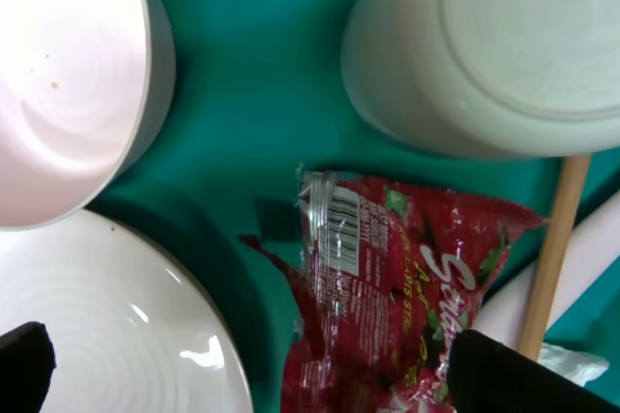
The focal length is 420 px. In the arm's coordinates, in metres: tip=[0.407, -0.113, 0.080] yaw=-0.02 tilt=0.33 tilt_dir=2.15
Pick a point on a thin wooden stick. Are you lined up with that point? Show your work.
Thin wooden stick: pixel (575, 165)
Going straight down, the gripper lands at: (283, 257)
Gap right in the picture ≈ 0.094 m
Gap up in the picture ≈ 0.038 m
Picture right, in the arm's axes = (cos(yaw), sin(yaw)) = (cos(-0.02), sin(-0.02)) = (1.000, -0.020)
Picture up, in the arm's axes = (-sin(yaw), cos(yaw)) = (0.020, 1.000)
Move = gap right · picture right + gap up · picture up = 0.094 · (1.000, -0.020) + 0.038 · (0.020, 1.000) = (0.095, 0.036) m
Target = tip + move = (0.407, -0.113) + (0.095, 0.036) = (0.502, -0.077) m
Distance to move = √(0.095² + 0.036²) = 0.102 m
Lined up (within 0.02 m)? 0.102 ≥ 0.02, so no
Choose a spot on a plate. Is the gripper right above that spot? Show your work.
Plate: pixel (75, 275)
Going straight down, the gripper lands at: (283, 257)
Gap right in the picture ≈ -0.099 m
Gap up in the picture ≈ -0.021 m
Picture right, in the arm's axes = (cos(yaw), sin(yaw)) = (cos(-0.02), sin(-0.02)) = (1.000, -0.020)
Picture up, in the arm's axes = (-sin(yaw), cos(yaw)) = (0.020, 1.000)
Move = gap right · picture right + gap up · picture up = -0.099 · (1.000, -0.020) + (-0.021) · (0.020, 1.000) = (-0.099, -0.019) m
Target = tip + move = (0.407, -0.113) + (-0.099, -0.019) = (0.308, -0.132) m
Distance to move = √((-0.099)² + (-0.019)²) = 0.101 m
Lined up (within 0.02 m)? 0.101 ≥ 0.02, so no
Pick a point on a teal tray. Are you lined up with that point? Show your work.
Teal tray: pixel (264, 119)
Going straight down, the gripper lands at: (283, 257)
Gap right in the picture ≈ -0.010 m
Gap up in the picture ≈ 0.051 m
Picture right, in the arm's axes = (cos(yaw), sin(yaw)) = (cos(-0.02), sin(-0.02)) = (1.000, -0.020)
Picture up, in the arm's axes = (-sin(yaw), cos(yaw)) = (0.020, 1.000)
Move = gap right · picture right + gap up · picture up = -0.010 · (1.000, -0.020) + 0.051 · (0.020, 1.000) = (-0.009, 0.051) m
Target = tip + move = (0.407, -0.113) + (-0.009, 0.051) = (0.398, -0.062) m
Distance to move = √((-0.009)² + 0.051²) = 0.052 m
Lined up (within 0.02 m)? 0.052 ≥ 0.02, so no
